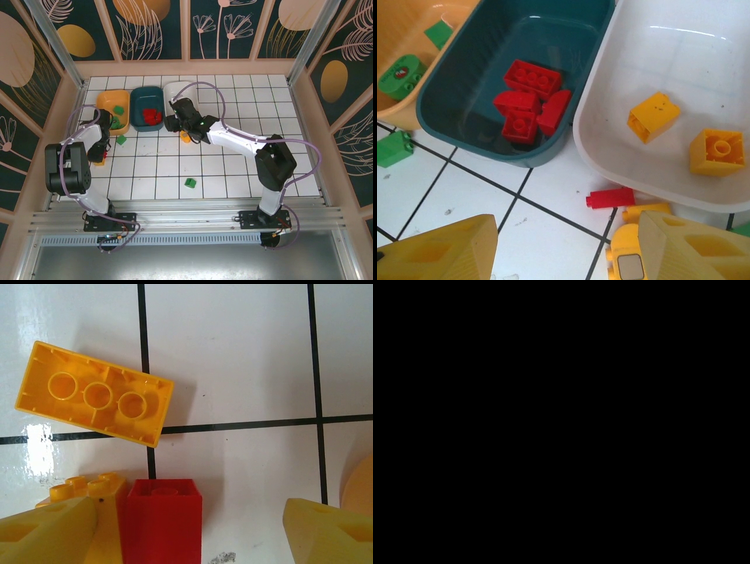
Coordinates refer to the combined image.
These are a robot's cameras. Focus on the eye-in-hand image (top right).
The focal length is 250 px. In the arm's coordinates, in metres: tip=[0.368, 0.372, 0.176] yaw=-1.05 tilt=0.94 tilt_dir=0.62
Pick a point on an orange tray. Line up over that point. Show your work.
Orange tray: at (381, 21)
Where the gripper would land: (587, 246)
Gap right in the picture ~ -0.276 m
Gap up in the picture ~ 0.298 m
Picture right, in the arm's axes = (cos(yaw), sin(yaw)) = (cos(-1.05), sin(-1.05)) = (0.498, -0.867)
Picture up, in the arm's axes = (-sin(yaw), cos(yaw)) = (0.867, 0.498)
Move = gap right * picture right + gap up * picture up = -0.276 * (0.498, -0.867) + 0.298 * (0.867, 0.498) = (0.121, 0.388) m
Goal = tip + move = (0.368, 0.372) + (0.121, 0.388) = (0.489, 0.760) m
Distance to move = sqrt(0.121**2 + 0.388**2) = 0.406 m
Lined up already (within 0.02 m)? 0.406 >= 0.02, so no
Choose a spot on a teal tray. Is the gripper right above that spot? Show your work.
Teal tray: at (567, 21)
Where the gripper would land: (587, 246)
Gap right in the picture ~ -0.010 m
Gap up in the picture ~ 0.290 m
Picture right, in the arm's axes = (cos(yaw), sin(yaw)) = (cos(-1.05), sin(-1.05)) = (0.498, -0.867)
Picture up, in the arm's axes = (-sin(yaw), cos(yaw)) = (0.867, 0.498)
Move = gap right * picture right + gap up * picture up = -0.010 * (0.498, -0.867) + 0.290 * (0.867, 0.498) = (0.246, 0.153) m
Goal = tip + move = (0.368, 0.372) + (0.246, 0.153) = (0.614, 0.525) m
Distance to move = sqrt(0.246**2 + 0.153**2) = 0.290 m
Lined up (within 0.02 m)? 0.290 >= 0.02, so no
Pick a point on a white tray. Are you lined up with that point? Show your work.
White tray: at (685, 46)
Where the gripper would land: (587, 246)
Gap right in the picture ~ 0.137 m
Gap up in the picture ~ 0.227 m
Picture right, in the arm's axes = (cos(yaw), sin(yaw)) = (cos(-1.05), sin(-1.05)) = (0.498, -0.867)
Picture up, in the arm's axes = (-sin(yaw), cos(yaw)) = (0.867, 0.498)
Move = gap right * picture right + gap up * picture up = 0.137 * (0.498, -0.867) + 0.227 * (0.867, 0.498) = (0.265, -0.006) m
Goal = tip + move = (0.368, 0.372) + (0.265, -0.006) = (0.633, 0.366) m
Distance to move = sqrt(0.265**2 + (-0.006)**2) = 0.265 m
Lined up (within 0.02 m)? 0.265 >= 0.02, so no
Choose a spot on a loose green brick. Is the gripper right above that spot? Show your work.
Loose green brick: at (392, 148)
Where the gripper would land: (587, 246)
Gap right in the picture ~ -0.228 m
Gap up in the picture ~ 0.111 m
Picture right, in the arm's axes = (cos(yaw), sin(yaw)) = (cos(-1.05), sin(-1.05)) = (0.498, -0.867)
Picture up, in the arm's axes = (-sin(yaw), cos(yaw)) = (0.867, 0.498)
Move = gap right * picture right + gap up * picture up = -0.228 * (0.498, -0.867) + 0.111 * (0.867, 0.498) = (-0.017, 0.253) m
Goal = tip + move = (0.368, 0.372) + (-0.017, 0.253) = (0.351, 0.625) m
Distance to move = sqrt((-0.017)**2 + 0.253**2) = 0.254 m
Lined up (within 0.02 m)? 0.254 >= 0.02, so no
